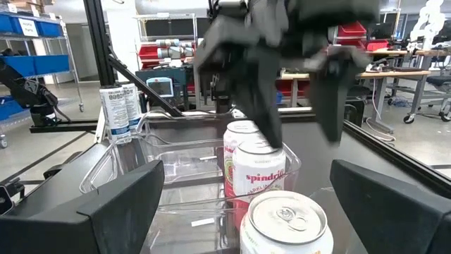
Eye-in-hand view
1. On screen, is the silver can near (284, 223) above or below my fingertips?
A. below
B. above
A
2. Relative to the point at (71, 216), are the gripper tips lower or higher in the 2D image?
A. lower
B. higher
B
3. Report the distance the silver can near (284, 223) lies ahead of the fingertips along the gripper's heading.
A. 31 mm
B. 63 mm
A
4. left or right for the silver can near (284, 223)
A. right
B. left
A
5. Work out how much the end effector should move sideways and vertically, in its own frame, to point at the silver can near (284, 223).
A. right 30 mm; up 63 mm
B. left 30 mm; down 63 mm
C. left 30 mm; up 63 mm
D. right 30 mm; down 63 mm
D
